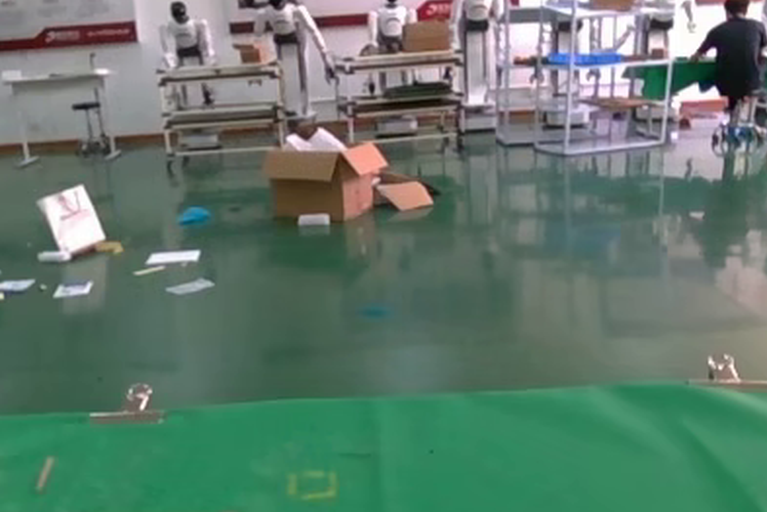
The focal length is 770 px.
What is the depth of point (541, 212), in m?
4.71
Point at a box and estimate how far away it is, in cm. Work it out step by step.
Pixel: (321, 180)
Edges: (273, 187), (372, 181)
Apparent size = √((372 - 273)² + (187 - 181)²) = 99 px
True size ≈ 56.0 cm
Distance from the camera = focal length · true size / apparent size = 770 · 56.0 / 99 = 435.6 cm
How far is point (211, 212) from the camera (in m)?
4.93
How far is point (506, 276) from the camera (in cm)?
365.4
